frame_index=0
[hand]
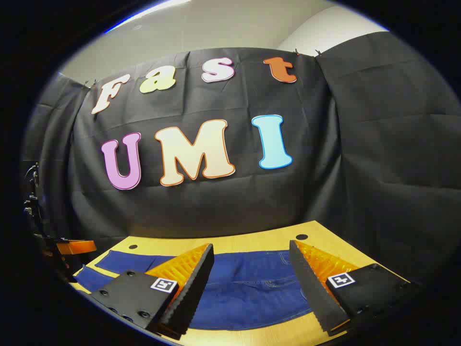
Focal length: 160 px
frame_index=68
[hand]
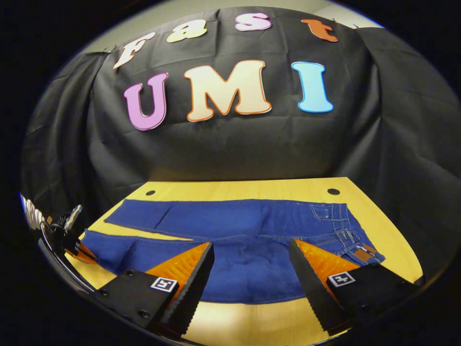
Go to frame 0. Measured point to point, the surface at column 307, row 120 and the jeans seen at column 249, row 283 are 92.5 centimeters apart.
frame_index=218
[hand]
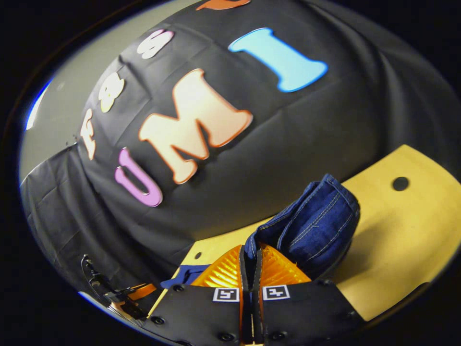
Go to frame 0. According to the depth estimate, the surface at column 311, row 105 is 78.4 centimeters from the camera.
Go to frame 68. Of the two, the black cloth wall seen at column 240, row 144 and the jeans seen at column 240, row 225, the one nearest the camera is the jeans.
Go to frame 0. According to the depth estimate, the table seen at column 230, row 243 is 63.9 centimeters from the camera.
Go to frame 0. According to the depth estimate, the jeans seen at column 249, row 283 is 33.0 centimeters from the camera.
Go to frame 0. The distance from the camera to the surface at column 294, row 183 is 75.9 centimeters.
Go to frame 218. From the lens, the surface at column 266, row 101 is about 38.6 centimeters away.
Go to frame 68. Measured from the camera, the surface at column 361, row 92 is 47.8 centimeters away.
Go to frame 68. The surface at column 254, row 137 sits 65.6 centimeters from the camera.
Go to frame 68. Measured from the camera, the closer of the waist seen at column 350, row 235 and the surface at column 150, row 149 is the waist seen at column 350, row 235.
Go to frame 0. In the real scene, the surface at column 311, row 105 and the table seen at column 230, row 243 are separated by 99.3 centimeters, point to point.
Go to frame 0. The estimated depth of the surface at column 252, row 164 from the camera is 75.3 centimeters.
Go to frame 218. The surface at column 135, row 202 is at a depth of 69.7 centimeters.
